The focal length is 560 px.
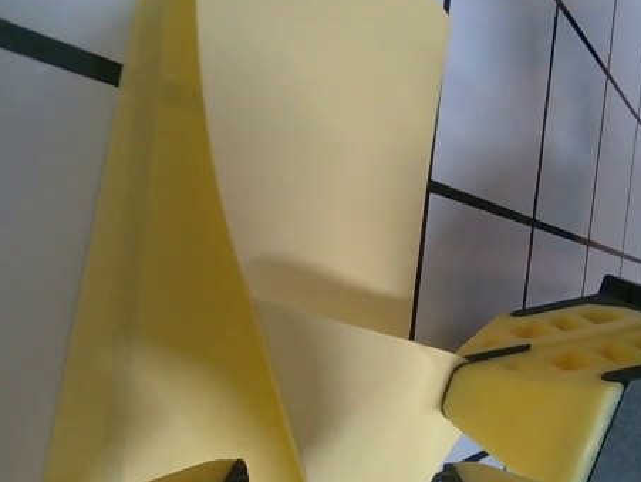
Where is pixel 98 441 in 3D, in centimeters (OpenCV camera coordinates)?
(-3.8, 3.4, 9.4)

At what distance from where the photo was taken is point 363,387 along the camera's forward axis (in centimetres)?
15.1

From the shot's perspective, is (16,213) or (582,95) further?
(582,95)

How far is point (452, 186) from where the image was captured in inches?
7.46

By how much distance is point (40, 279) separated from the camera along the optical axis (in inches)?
3.40

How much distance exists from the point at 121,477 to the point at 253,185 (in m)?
0.061

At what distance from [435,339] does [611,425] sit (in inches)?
2.70

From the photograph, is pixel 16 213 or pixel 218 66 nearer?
pixel 16 213

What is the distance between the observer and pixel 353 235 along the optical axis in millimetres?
147

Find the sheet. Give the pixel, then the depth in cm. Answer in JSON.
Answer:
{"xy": [313, 151], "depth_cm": 13.3}

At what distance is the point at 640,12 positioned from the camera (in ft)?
1.270

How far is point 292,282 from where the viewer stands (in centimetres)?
13.0

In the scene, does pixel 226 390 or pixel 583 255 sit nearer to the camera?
pixel 226 390

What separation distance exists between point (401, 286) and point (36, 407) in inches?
4.20

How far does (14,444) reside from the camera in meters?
0.084

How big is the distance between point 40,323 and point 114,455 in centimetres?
2.8

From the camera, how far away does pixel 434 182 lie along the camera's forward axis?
7.04 inches

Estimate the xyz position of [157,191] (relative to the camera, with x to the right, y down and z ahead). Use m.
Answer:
(-0.029, -0.009, 0.101)
